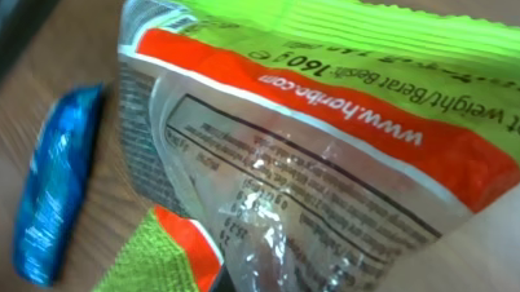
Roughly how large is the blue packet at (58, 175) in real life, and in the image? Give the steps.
Physical size ≈ 17.9 cm
Endpoints: (29, 281), (82, 88)
Apparent size = √((82 - 29)² + (281 - 88)²) = 200 px
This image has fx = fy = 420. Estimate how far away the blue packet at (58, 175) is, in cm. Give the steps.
Distance from the camera = focal length × physical size / apparent size = 420 × 17.9 / 200 = 37.6 cm
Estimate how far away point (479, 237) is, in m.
0.259
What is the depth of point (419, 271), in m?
0.268
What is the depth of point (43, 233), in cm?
37.1
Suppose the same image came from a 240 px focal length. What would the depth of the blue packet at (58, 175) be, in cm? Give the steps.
Distance from the camera = focal length × physical size / apparent size = 240 × 17.9 / 200 = 21.5 cm
